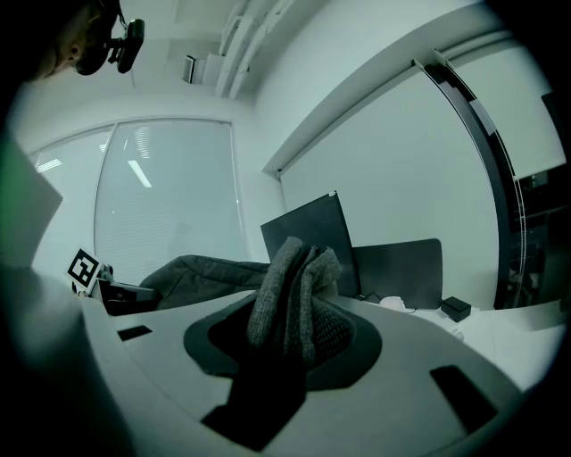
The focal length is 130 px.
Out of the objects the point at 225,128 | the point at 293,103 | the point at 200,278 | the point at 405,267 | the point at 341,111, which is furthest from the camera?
the point at 225,128

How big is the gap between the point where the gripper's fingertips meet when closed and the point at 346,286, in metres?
0.390

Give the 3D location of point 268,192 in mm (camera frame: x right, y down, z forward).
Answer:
(-158, -313, 1183)

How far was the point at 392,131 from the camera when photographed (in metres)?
0.440

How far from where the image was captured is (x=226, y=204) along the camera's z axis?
1.013 meters

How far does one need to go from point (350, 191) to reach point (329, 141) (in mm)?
351

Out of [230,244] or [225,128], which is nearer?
[230,244]

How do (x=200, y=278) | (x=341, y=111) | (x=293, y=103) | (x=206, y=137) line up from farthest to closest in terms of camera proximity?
(x=206, y=137)
(x=293, y=103)
(x=341, y=111)
(x=200, y=278)

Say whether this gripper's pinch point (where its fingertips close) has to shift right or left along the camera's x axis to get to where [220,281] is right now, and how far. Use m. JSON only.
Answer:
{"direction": "left", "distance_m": 0.136}

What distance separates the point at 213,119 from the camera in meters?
1.003

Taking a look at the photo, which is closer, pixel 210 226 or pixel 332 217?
pixel 332 217

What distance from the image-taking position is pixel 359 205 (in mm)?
642

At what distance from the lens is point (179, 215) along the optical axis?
816 mm

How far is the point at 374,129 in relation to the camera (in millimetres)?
505

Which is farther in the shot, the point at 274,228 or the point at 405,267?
the point at 274,228

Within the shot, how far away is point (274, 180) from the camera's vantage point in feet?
4.050

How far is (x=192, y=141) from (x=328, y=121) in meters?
1.098

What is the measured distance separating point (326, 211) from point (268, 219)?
773 millimetres

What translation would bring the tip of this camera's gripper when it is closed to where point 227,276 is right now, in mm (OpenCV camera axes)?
(-121, 56, 170)

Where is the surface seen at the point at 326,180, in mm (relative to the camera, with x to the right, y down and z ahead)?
(258, -291, 800)

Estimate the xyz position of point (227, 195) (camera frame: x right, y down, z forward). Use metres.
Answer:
(-0.468, -0.254, 1.031)

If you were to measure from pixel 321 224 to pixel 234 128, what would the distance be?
132.1cm

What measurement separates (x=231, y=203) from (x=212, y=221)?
208 millimetres

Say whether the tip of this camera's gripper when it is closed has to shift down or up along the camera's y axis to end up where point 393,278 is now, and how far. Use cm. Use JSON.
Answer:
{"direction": "down", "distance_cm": 12.6}

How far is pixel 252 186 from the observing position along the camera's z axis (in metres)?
1.123

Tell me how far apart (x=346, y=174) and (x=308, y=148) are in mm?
391

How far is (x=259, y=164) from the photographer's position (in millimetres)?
1188
